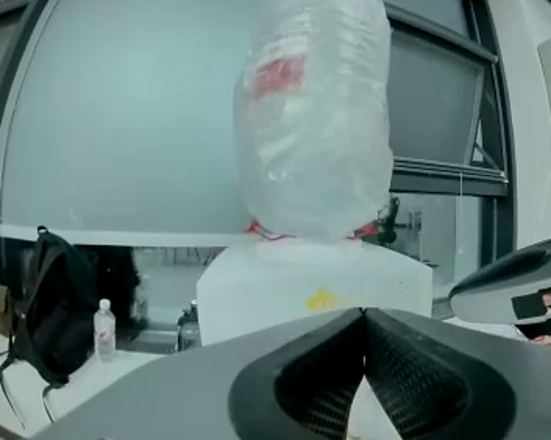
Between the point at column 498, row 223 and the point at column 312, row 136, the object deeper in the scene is the point at column 498, row 223.
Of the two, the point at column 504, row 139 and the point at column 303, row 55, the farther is the point at column 504, row 139.
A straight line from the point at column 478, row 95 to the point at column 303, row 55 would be 149.4 centimeters long.
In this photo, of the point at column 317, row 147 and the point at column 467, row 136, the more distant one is the point at column 467, row 136.
